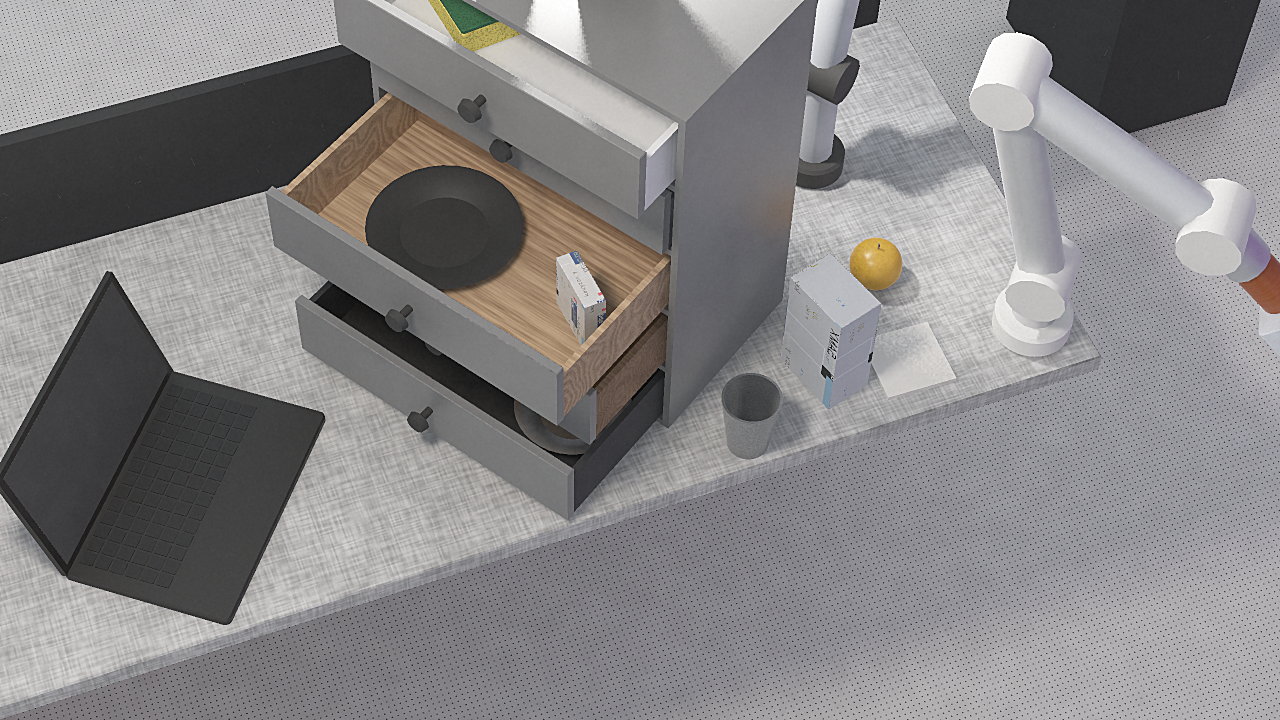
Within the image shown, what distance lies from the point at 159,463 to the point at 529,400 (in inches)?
19.89

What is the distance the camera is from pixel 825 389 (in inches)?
114.80

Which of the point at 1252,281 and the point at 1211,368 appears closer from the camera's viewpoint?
the point at 1252,281

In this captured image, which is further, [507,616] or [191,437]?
[507,616]

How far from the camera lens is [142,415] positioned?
288.2cm

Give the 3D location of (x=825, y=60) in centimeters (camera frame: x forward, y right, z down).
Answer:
(296.8, 22.8, -36.8)

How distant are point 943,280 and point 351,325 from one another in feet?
2.450

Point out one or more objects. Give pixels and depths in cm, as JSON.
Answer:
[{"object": "plate", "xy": [446, 225], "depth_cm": 278.8}, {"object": "laptop", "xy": [152, 468], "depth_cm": 285.2}]

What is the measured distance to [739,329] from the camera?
9.678 ft

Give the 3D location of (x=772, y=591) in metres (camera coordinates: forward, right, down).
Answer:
(3.832, 0.210, 0.368)

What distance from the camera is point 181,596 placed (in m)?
2.755

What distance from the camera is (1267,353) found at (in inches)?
162.34

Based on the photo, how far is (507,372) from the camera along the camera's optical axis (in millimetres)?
2624

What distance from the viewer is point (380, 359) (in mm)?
2844

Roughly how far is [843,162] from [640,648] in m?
0.984

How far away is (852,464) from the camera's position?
3974 millimetres

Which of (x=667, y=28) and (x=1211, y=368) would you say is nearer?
(x=667, y=28)

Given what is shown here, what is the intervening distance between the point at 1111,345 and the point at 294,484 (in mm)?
1769
